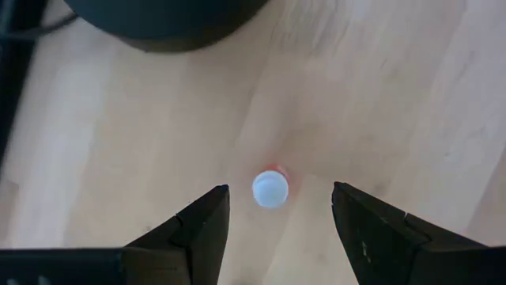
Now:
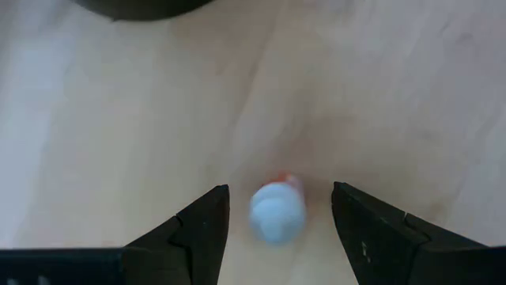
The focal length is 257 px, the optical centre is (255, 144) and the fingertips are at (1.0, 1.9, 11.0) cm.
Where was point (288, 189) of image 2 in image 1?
[278, 175]
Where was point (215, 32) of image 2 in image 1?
[224, 63]
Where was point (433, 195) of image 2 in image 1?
[376, 180]
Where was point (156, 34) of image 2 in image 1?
[179, 64]
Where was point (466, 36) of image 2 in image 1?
[397, 69]
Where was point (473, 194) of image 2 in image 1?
[402, 179]
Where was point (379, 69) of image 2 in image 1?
[341, 91]
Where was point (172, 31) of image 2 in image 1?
[191, 61]
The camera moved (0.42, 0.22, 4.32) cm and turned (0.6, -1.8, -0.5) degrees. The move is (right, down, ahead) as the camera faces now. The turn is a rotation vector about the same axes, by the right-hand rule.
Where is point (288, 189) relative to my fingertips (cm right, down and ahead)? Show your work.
Match in image 1: (278, 175)
Lens distortion: small
With the camera's turn undone = (278, 175) rotated by (-0.6, 1.8, 0.5) degrees = (286, 178)
Disparity in y = 178 - 189 = -11 px
Pixels from centre = 178 - 144 = 34 px
Depth = (focal length * move down - pixels from centre * move ahead) / disparity = (257 * 0.22 - 34 * 4.32) / (-11) = (56.54 - 146.88) / (-11) = -90.34 / (-11) = 8.2 cm
Right of the camera = (x - centre x) * depth / focal length = (288 - 255) * 8.2 / 257 = 1.1 cm
Down from the camera = (y - centre y) * depth / focal length = (189 - 144) * 8.2 / 257 = 1.4 cm
Offset = (right, down, depth) - fingertips = (1.1, 1.4, 8.2) - (1.0, 1.9, 11.0) = (0.1, -0.5, -2.8) cm
Would closing now pinch that exact spot? maybe
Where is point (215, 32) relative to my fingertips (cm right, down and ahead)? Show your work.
Match in image 1: (224, 63)
Lens distortion: small
With the camera's turn undone = (224, 63) rotated by (-0.6, 1.8, 0.5) degrees = (233, 66)
Disparity in y = 66 - 32 = 34 px
Pixels from centre = 66 - 144 = -78 px
Depth = (focal length * move down - pixels from centre * move ahead) / disparity = (257 * 0.22 - (-78) * 4.32) / 34 = (56.54 - (-336.96)) / 34 = 393.5 / 34 = 11.6 cm
Right of the camera = (x - centre x) * depth / focal length = (215 - 255) * 11.6 / 257 = -1.8 cm
Down from the camera = (y - centre y) * depth / focal length = (32 - 144) * 11.6 / 257 = -5.1 cm
Offset = (right, down, depth) - fingertips = (-1.8, -5.1, 11.6) - (1.0, 1.9, 11.0) = (-2.8, -7.0, 0.6) cm
Would closing now pinch that exact spot? no
